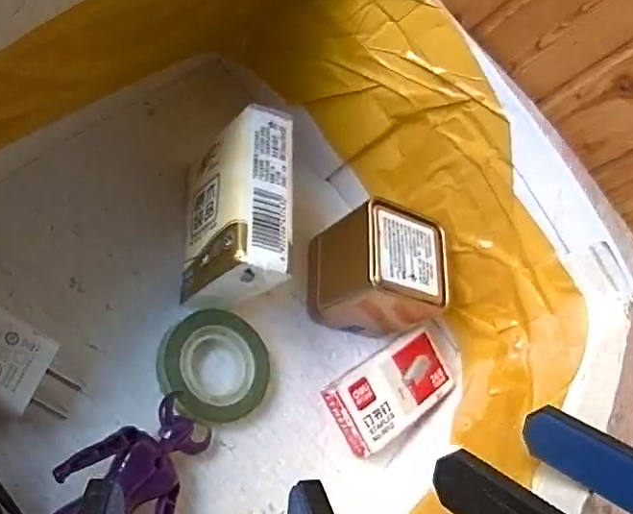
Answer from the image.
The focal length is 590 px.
distance camera the spot at pixel [391, 32]
Report lengths in m. Reply in plain English. -> It's roughly 0.251 m from the lens.
Looking at this photo, what's the depth of the spot at pixel [620, 364] in m? Reply in plain English. -> Around 0.214 m.
how far away is the spot at pixel [59, 109] from the spot at pixel [177, 477]
Report lengths in m. Reply in plain English. -> approx 0.151 m
Can you measure the spot at pixel [620, 364] to the spot at pixel [10, 379] in m? Reply in plain English. -> approx 0.229 m
How far away does the spot at pixel [10, 379] sit from the point where this was shot in m? Reply in plain English. -> About 0.177 m.
Tell me how far into the scene the spot at pixel [316, 387] sits, measured from the camera. Report lengths in m. Reply in plain English. -> The depth is 0.273 m.
Work out how far the spot at pixel [177, 477] is from the camera's viewpoint. Report lengths in m. Reply in plain English. -> The depth is 0.204 m.
